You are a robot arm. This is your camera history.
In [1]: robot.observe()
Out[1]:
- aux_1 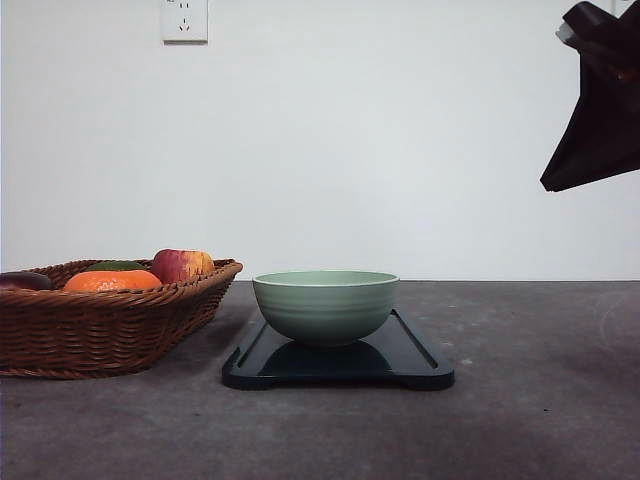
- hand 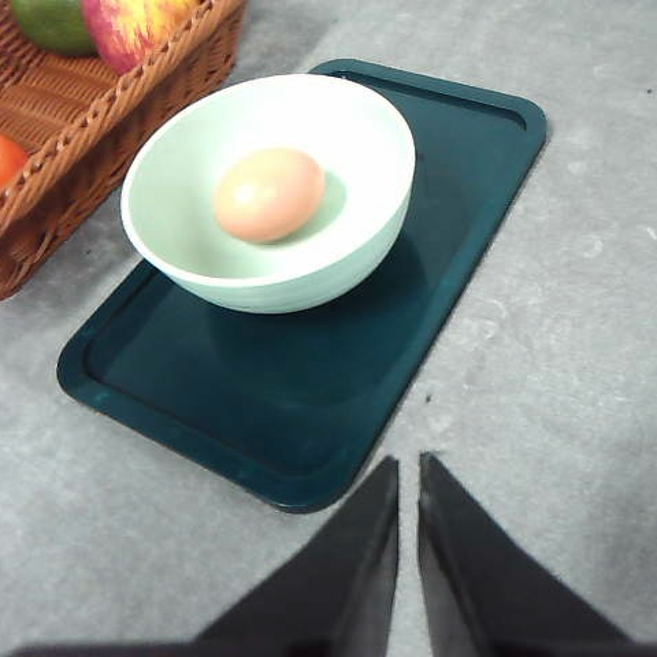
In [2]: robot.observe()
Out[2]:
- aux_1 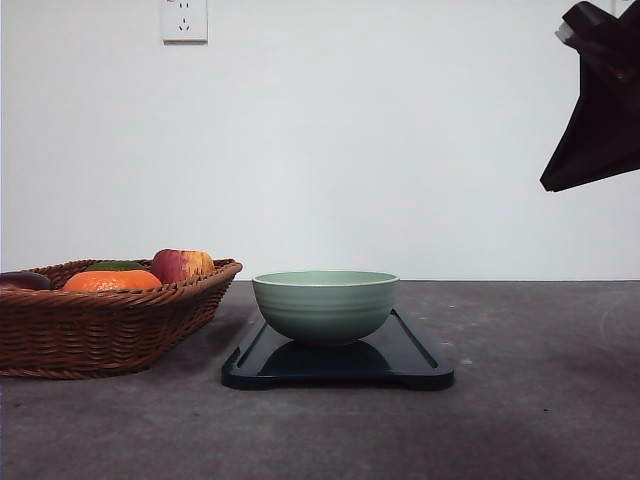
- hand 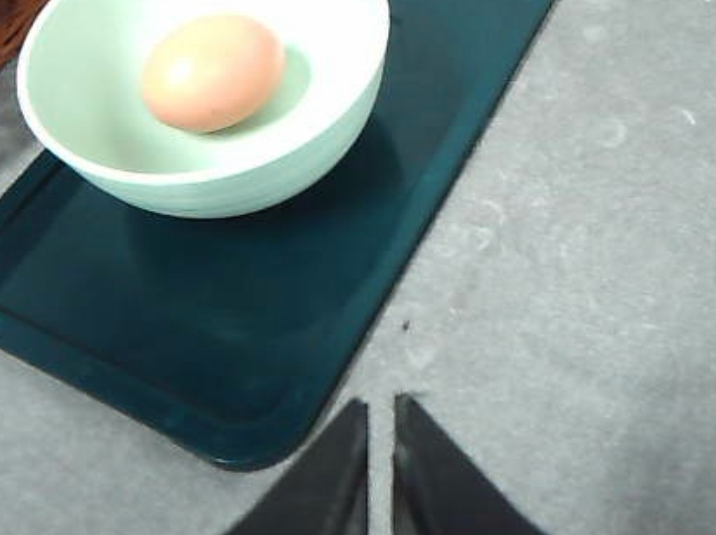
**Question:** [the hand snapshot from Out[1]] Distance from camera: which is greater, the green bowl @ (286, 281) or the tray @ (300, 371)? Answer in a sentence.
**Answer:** The farther one is the tray.

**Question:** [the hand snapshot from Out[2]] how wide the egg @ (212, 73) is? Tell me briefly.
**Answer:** 0.058 m or so.

